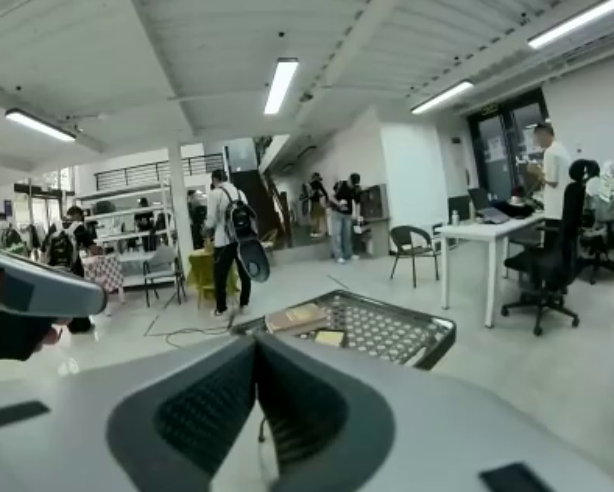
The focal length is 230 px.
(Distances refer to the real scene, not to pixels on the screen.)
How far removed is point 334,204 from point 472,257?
7.791 feet

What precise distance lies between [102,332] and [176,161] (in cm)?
308.3

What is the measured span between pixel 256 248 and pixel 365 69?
2.801 m

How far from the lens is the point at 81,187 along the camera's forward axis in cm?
328.7

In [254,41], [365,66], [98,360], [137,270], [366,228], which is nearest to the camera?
[98,360]

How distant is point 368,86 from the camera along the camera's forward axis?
126.27 inches

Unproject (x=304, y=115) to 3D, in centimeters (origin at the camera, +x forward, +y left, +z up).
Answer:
(382.3, -2.7, 228.5)

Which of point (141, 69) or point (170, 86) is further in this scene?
point (170, 86)

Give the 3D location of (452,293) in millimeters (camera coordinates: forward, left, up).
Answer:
(2425, -1559, -521)

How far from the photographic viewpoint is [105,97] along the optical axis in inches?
72.40

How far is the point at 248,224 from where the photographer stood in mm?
2137

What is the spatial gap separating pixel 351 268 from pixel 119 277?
11.599 feet

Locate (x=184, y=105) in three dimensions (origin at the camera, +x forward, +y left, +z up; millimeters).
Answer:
(2744, 1717, 2056)

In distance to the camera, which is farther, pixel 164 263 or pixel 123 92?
pixel 164 263

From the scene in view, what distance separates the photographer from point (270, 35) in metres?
1.804

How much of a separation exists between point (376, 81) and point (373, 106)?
0.715 m

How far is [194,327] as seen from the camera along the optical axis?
2207 mm

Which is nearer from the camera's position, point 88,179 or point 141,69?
point 141,69

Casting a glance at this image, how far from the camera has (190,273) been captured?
2594 mm

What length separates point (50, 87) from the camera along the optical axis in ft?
4.086

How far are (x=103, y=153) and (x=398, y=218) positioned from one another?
18.147 feet

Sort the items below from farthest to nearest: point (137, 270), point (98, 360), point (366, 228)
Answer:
point (366, 228) > point (137, 270) > point (98, 360)

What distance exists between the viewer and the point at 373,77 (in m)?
2.979
